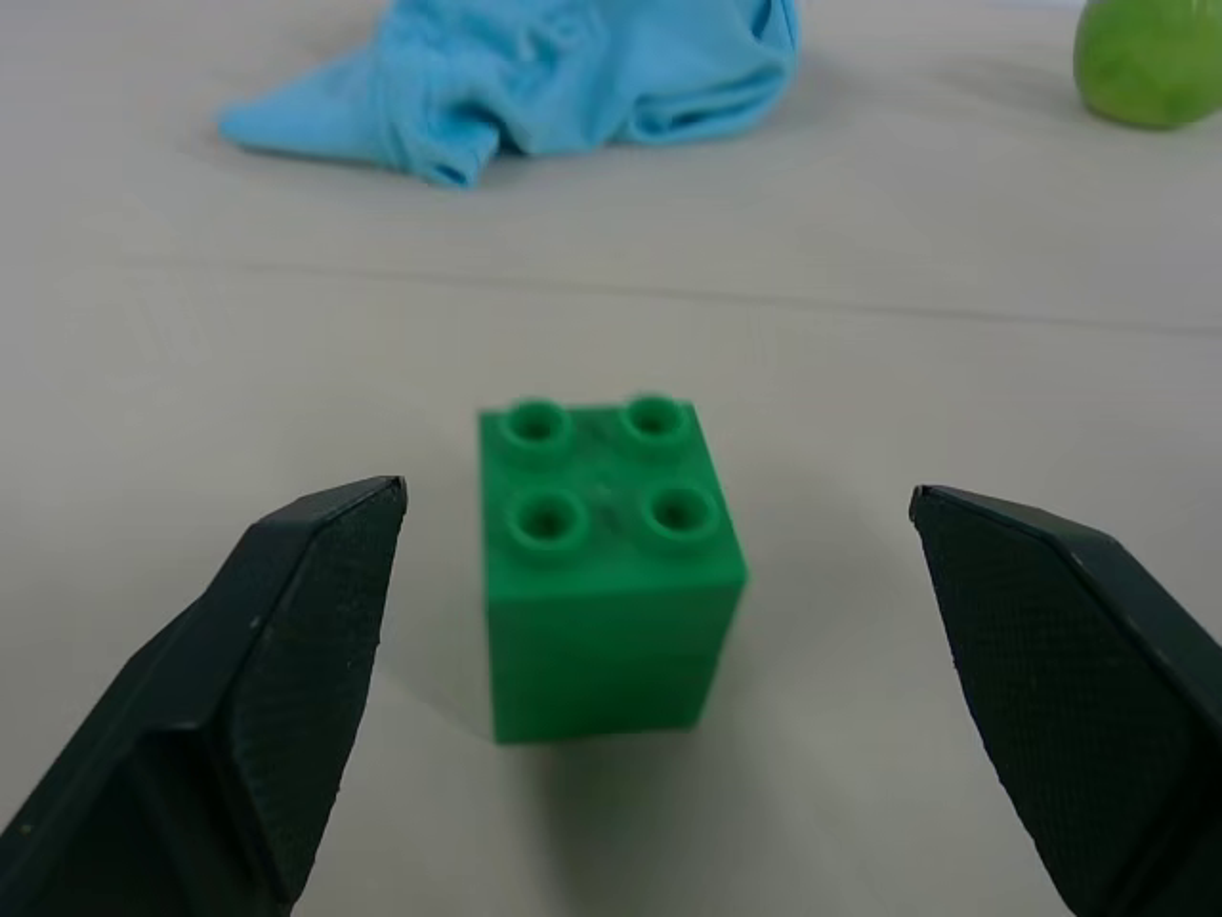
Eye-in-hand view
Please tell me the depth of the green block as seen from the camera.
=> about 8.9 centimetres
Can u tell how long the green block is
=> about 4.8 centimetres
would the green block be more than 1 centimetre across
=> yes
